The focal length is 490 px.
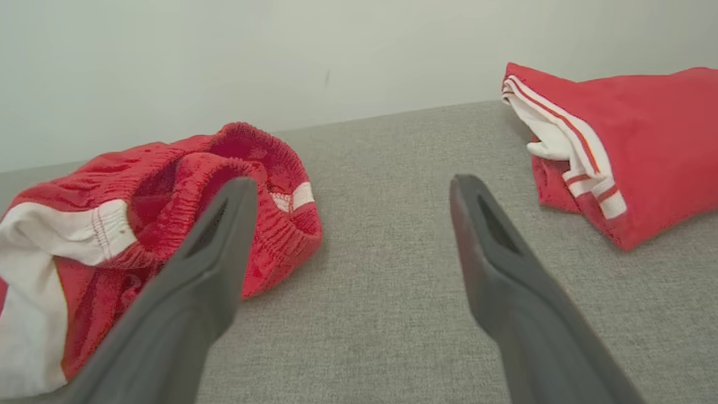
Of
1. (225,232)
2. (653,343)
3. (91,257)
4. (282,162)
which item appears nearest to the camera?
(225,232)

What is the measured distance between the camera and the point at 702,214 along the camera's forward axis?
0.818 feet

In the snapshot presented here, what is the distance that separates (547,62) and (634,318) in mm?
425

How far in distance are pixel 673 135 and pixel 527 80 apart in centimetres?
12.5

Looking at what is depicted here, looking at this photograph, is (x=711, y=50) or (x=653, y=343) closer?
(x=653, y=343)

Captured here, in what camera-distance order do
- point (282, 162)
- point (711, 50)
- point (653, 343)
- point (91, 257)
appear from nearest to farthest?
point (653, 343) → point (91, 257) → point (282, 162) → point (711, 50)

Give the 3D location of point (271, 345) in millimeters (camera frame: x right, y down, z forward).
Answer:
(-42, 69, 238)

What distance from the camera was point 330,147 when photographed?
16.08 inches

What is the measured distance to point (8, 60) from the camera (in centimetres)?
63.1

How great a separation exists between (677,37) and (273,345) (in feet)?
1.84

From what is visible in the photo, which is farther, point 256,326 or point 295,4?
point 295,4

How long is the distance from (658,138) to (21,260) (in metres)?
0.32

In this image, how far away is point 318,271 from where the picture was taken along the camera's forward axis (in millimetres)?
273

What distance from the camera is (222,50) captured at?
595mm

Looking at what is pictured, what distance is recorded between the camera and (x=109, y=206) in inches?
8.83

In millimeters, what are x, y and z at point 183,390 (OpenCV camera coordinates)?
(-26, 28, 73)

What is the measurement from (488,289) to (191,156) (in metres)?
0.21

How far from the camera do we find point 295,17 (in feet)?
1.85

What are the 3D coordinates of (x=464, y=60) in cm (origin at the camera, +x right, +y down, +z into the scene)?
(12.8, -17.1, 56.9)

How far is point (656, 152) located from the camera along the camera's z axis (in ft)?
0.83

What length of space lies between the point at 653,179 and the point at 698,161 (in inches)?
1.05

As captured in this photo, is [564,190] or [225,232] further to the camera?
[564,190]

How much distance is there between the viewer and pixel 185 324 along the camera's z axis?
0.252ft
